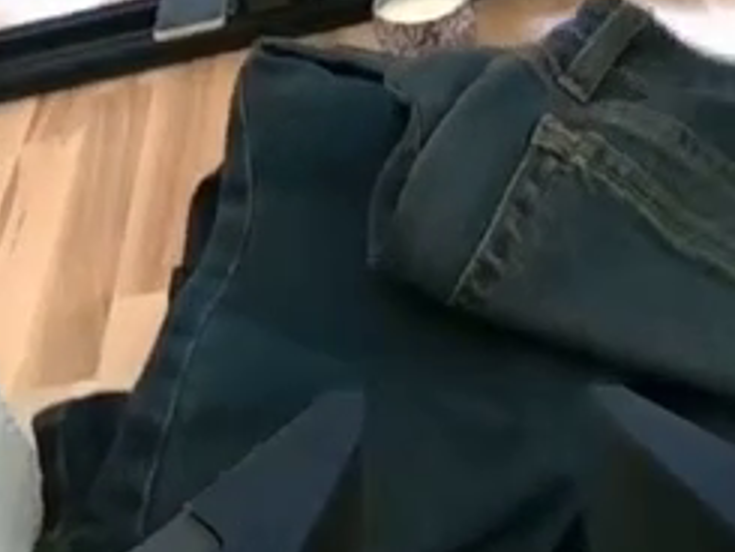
A string stretched from the point at [157, 220] to the point at [514, 253] would measure 307mm.
The real-world distance between the point at [229, 61] and the point at [37, 454] is approximately 339mm.
In the comparison between the point at [259, 529] and the point at [10, 49], the closer to the camera is the point at [259, 529].
The distance from the camera to the point at [514, 253] is 291mm.
For the point at [37, 454] versus the point at [229, 61], closer to the camera is the point at [37, 454].
The camera is separated from the point at [157, 220] by 550mm.
Seen from the camera, the point at [310, 94] lies at a depth of 388mm.
